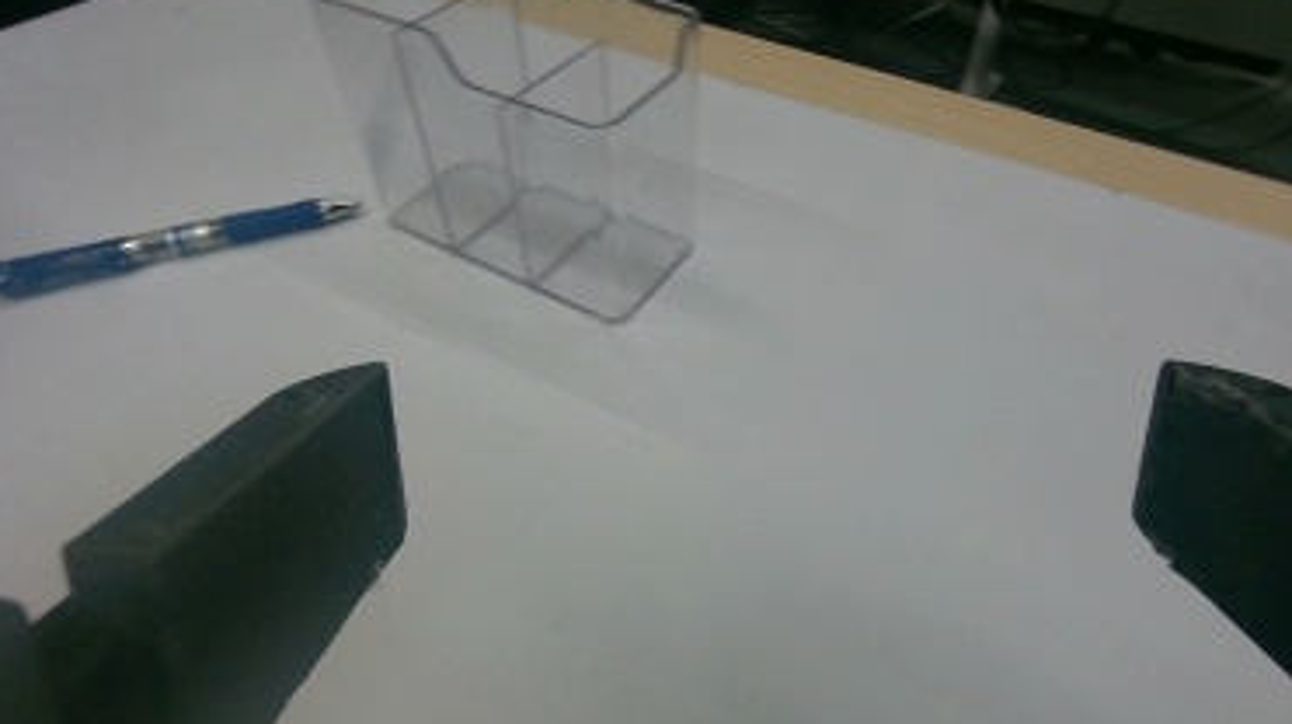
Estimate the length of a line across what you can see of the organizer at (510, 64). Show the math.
Actual span ≈ 13.4 cm
Opposite edges: (340, 83), (690, 175)
Span in pixels = √((690 - 340)² + (175 - 83)²) = 362 px
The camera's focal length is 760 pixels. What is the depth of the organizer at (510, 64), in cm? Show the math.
Distance from the camera = focal length × actual span / span in pixels = 760 × 13.4 / 362 = 28.1 cm
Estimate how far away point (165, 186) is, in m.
0.348
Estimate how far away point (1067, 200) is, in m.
0.349
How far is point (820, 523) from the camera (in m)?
0.233
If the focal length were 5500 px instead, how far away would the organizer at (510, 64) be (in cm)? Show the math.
Distance from the camera = focal length × actual span / span in pixels = 5500 × 13.4 / 362 = 203.6 cm
